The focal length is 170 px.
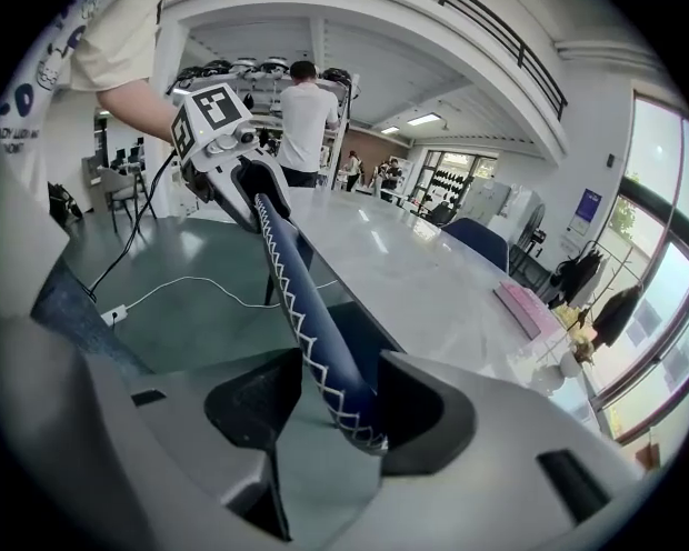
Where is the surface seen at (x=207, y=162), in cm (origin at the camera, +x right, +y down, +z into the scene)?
(-16.6, -13.4, 14.2)

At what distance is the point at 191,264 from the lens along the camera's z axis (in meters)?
1.14

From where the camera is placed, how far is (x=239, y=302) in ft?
3.33

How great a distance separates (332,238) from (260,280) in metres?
1.09

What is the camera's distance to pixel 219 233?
1607 millimetres

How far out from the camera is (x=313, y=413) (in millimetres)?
682

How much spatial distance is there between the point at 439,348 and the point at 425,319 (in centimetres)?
4.7

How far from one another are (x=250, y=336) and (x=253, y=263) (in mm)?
715

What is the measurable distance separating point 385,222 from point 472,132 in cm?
485.4

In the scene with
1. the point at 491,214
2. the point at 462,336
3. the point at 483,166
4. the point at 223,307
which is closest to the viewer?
the point at 462,336

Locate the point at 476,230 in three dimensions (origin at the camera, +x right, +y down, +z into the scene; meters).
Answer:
(0.699, -0.232, 0.735)

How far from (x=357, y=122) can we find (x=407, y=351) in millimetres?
7029

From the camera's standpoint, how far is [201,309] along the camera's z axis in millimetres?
885

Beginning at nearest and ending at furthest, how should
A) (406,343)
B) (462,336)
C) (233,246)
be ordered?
(406,343)
(462,336)
(233,246)

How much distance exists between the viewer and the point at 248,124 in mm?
150

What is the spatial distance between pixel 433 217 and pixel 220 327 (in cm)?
436.7

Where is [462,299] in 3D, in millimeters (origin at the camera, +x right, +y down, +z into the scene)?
(232, 49, 288)

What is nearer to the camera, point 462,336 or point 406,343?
point 406,343

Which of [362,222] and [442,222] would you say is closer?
[362,222]

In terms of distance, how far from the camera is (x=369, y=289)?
9.62 inches

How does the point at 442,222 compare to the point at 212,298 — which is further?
the point at 442,222

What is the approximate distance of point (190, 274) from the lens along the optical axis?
105.8cm

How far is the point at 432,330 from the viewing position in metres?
0.21
